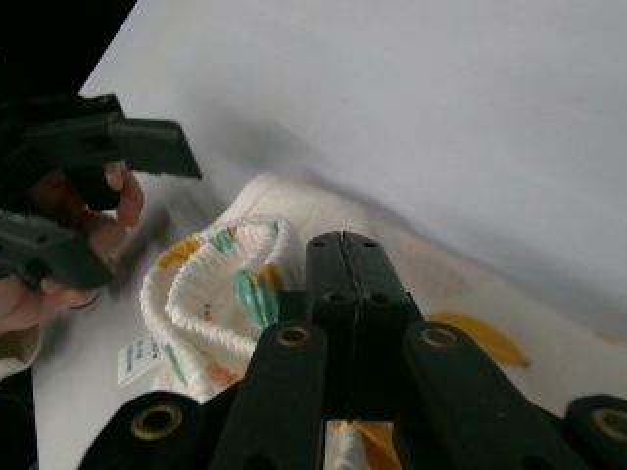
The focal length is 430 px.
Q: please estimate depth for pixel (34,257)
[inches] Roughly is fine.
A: About 5 inches.
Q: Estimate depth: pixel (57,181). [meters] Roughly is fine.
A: About 0.21 meters.
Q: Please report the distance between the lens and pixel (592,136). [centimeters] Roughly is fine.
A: About 12 centimeters.
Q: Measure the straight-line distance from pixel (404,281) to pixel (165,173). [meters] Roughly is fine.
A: About 0.11 meters.
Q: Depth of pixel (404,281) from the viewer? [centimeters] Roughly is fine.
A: About 14 centimeters.
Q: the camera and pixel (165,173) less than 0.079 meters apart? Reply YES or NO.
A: NO.
